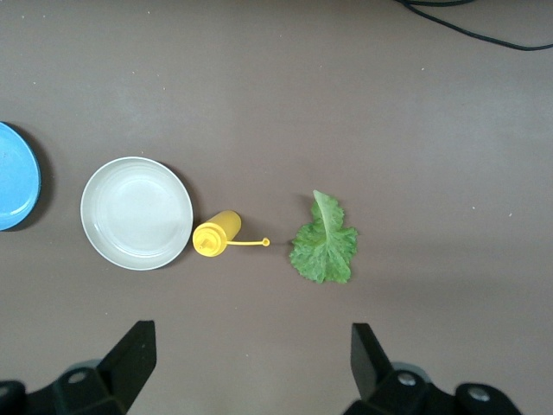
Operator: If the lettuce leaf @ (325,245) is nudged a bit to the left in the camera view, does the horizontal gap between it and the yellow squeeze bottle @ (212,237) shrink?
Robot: Yes.
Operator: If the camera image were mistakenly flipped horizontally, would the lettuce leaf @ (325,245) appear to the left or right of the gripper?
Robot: Left.
